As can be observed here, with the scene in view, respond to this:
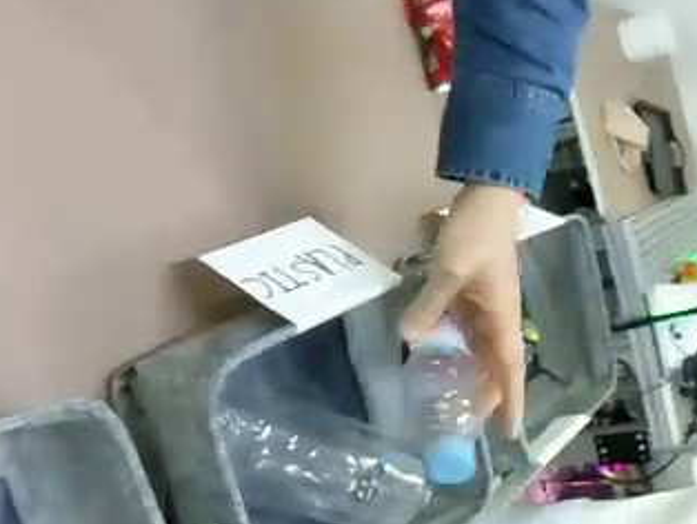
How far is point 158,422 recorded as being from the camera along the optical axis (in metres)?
0.48

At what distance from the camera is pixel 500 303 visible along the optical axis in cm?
57.0

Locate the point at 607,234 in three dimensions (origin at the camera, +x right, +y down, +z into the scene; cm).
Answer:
(61.8, -7.5, 186.7)

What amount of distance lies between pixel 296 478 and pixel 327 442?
43mm

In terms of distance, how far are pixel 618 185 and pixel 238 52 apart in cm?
143.5

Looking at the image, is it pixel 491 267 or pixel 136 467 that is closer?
pixel 136 467

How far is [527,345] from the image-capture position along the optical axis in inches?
38.35

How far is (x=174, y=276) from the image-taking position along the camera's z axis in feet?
1.88

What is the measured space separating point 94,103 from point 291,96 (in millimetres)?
217

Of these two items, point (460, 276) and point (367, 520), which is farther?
point (367, 520)

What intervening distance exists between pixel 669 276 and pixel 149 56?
1829mm

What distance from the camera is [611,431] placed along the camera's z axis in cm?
200.4

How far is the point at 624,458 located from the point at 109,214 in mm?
1791

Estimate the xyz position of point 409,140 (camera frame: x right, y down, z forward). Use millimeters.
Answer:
(64, -131, 857)

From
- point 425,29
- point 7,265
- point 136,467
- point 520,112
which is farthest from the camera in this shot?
point 425,29

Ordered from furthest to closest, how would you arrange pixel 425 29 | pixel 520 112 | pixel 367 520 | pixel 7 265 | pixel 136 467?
pixel 425 29, pixel 367 520, pixel 520 112, pixel 7 265, pixel 136 467

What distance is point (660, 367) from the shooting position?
1.87 m

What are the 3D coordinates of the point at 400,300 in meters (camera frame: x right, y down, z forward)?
(0.044, 0.033, 0.688)

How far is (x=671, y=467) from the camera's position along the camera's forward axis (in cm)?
197.4

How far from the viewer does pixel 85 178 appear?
529 mm

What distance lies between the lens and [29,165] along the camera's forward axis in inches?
19.45

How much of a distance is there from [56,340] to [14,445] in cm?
7.8
